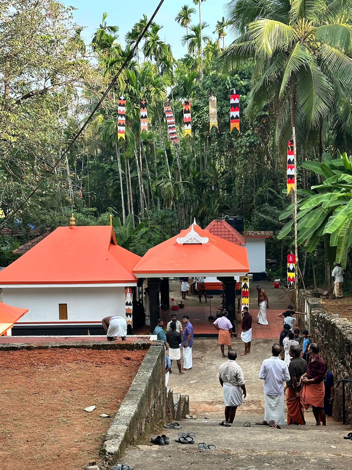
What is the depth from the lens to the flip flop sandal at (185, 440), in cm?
534.8
